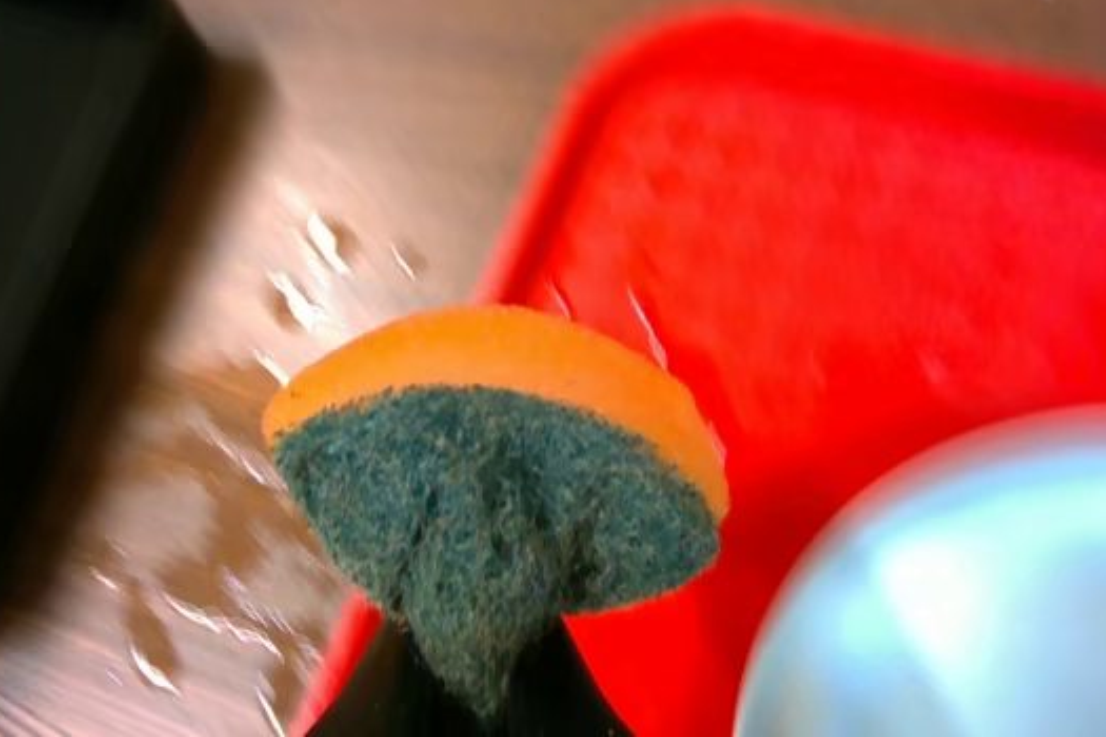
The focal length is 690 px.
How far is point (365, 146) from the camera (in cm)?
24.4
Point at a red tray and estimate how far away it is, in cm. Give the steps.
Pixel: (835, 213)
Endpoints: (607, 61), (917, 449)
Size in pixels = √((917 − 607)² + (449 − 61)²) = 497 px
Real size ≈ 14.7 cm
Depth = focal length × real size ÷ size in pixels = 690 × 14.7 ÷ 497 = 20.4 cm
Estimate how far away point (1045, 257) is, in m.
0.19
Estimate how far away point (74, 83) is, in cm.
27.3
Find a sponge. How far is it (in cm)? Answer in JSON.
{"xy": [498, 462], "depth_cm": 7.1}
